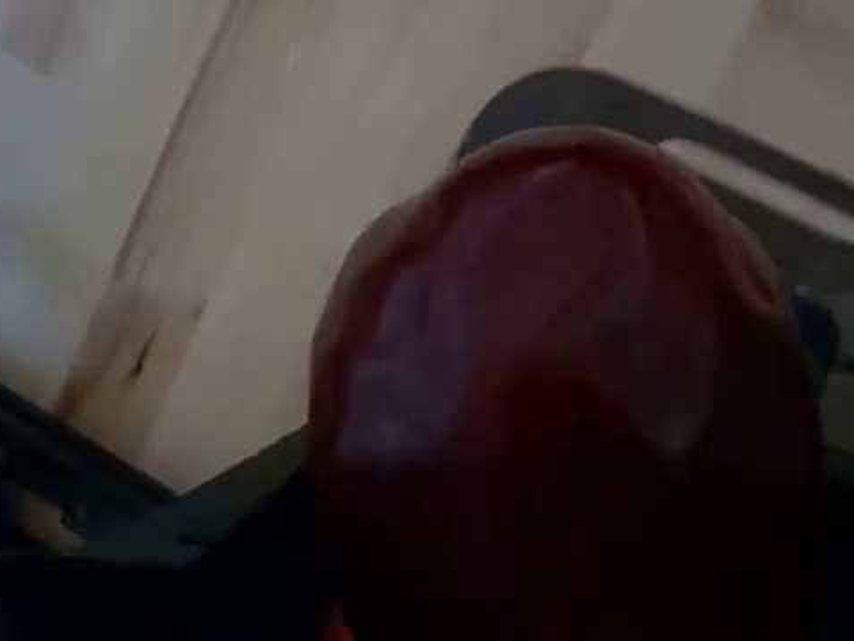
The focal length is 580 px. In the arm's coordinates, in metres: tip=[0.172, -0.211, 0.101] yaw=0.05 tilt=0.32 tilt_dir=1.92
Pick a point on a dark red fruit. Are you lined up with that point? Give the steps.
Dark red fruit: at (566, 385)
Going straight down, the gripper lands at: (543, 426)
Gap right in the picture: about 0.003 m
Gap up in the picture: about 0.015 m
Picture right, in the arm's axes = (cos(yaw), sin(yaw)) = (cos(0.05), sin(0.05)) = (0.999, 0.050)
Picture up, in the arm's axes = (-sin(yaw), cos(yaw)) = (-0.050, 0.999)
Move = gap right * picture right + gap up * picture up = 0.003 * (0.999, 0.050) + 0.015 * (-0.050, 0.999) = (0.002, 0.015) m
New position = tip + move = (0.172, -0.211) + (0.002, 0.015) = (0.174, -0.196) m
Length of the move = sqrt(0.002^2 + 0.015^2) = 0.015 m
Lined up (within 0.02 m)? 0.015 < 0.02, so yes
